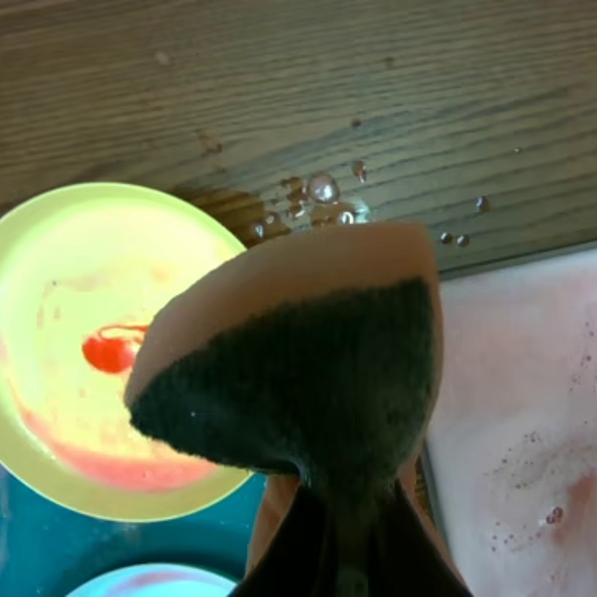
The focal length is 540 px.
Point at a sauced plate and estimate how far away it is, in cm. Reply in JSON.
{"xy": [57, 359], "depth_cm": 30.0}
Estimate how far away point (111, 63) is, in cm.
31.0
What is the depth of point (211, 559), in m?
0.319
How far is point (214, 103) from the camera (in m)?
0.309
